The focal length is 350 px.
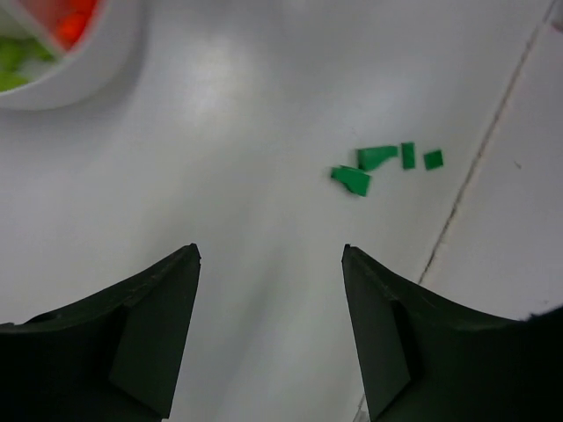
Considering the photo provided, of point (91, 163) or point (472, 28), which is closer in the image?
point (91, 163)

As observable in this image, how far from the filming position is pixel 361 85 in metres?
0.292

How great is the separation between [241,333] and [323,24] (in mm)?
274

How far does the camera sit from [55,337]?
0.193 feet

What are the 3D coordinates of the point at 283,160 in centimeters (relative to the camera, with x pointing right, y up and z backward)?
(-0.1, 4.3, -29.1)

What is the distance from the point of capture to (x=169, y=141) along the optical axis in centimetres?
27.0

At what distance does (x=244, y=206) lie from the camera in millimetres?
292

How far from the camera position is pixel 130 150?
0.265m

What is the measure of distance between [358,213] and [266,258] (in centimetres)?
9.3

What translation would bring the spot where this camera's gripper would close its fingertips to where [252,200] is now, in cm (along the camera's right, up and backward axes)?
(-2.1, 2.7, -14.3)

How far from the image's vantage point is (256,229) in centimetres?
29.8

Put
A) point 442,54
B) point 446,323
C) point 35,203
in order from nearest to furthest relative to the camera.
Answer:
point 446,323 → point 35,203 → point 442,54

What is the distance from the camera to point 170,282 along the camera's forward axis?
4.54 inches

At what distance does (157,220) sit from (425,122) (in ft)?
0.815

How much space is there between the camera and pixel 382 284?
9.8 centimetres

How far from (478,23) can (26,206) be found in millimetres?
402

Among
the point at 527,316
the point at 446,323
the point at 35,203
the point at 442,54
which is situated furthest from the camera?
the point at 527,316

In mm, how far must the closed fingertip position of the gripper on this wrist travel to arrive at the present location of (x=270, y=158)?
153

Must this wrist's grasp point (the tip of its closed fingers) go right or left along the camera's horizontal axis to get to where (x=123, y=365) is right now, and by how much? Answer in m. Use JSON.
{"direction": "left", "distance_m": 0.032}

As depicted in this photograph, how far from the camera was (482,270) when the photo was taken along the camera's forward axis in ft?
1.127

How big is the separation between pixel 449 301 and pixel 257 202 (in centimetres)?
22.0

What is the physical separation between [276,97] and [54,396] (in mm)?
254

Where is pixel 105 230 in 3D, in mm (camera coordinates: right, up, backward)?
(-143, -16, -273)

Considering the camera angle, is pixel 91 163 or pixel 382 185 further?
pixel 382 185

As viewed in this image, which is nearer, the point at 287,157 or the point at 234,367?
the point at 287,157

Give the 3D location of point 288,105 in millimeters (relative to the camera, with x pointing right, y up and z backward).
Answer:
(4, 87, -283)

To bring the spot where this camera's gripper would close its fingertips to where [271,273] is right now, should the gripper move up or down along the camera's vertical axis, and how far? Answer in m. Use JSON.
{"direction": "down", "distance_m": 0.037}
